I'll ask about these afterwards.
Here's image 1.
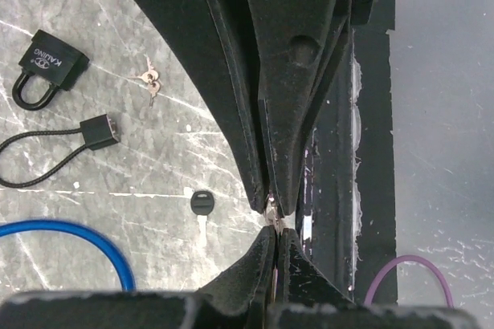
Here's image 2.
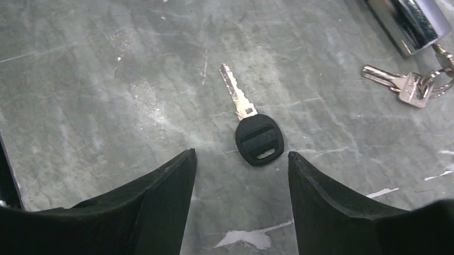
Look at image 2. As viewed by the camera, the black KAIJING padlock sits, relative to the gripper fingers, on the right.
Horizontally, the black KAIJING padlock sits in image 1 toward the left.
